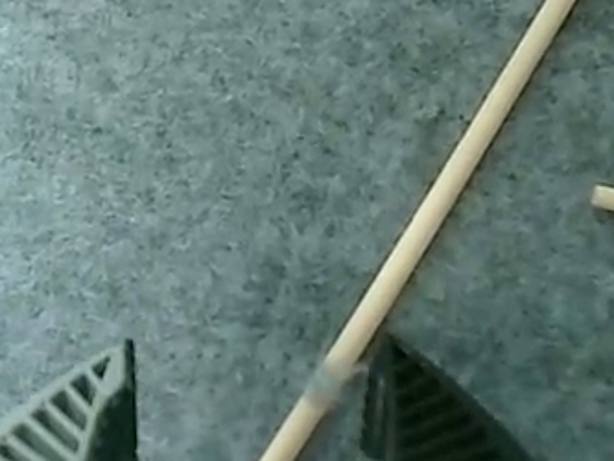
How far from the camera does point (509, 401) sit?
177 millimetres

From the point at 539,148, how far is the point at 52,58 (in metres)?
0.115

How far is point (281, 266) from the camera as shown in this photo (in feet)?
0.601

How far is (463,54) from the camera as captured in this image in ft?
0.643

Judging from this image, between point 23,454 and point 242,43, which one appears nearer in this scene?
point 23,454

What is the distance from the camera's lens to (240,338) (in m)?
0.179

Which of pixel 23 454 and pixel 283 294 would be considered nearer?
pixel 23 454

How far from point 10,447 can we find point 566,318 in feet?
0.396

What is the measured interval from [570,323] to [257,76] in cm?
8.7

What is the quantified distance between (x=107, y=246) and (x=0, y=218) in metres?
0.027

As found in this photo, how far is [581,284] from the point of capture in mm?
182

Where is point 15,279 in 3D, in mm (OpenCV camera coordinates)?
(-66, 11, 182)

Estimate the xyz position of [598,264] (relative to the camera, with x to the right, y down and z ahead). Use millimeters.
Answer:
(60, 7, 183)

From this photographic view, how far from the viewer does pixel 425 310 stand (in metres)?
0.181

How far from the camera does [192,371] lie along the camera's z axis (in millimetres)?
177

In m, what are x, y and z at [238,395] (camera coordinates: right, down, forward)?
(-0.014, 0.035, 0.176)

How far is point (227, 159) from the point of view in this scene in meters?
0.190

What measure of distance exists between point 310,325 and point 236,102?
0.055m

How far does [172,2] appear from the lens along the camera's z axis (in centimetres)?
20.0

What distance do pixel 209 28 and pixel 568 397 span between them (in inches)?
4.48
